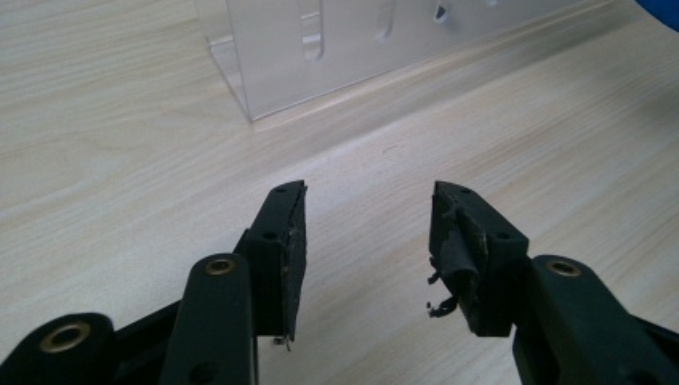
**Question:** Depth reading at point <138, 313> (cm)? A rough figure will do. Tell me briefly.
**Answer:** The depth is 13 cm.

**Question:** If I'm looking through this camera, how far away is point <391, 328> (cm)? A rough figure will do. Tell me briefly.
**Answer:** Roughly 13 cm from the viewpoint.

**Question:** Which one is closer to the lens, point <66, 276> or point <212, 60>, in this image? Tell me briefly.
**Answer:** That would be point <66, 276>.

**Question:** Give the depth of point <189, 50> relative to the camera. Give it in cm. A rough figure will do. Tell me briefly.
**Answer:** Roughly 20 cm from the viewpoint.

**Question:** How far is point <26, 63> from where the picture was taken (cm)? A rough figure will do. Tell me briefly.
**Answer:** 18 cm or so.

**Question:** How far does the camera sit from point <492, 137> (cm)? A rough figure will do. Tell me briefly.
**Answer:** 19 cm, roughly.

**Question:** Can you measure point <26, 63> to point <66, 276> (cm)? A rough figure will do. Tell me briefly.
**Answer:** Just about 13 cm.

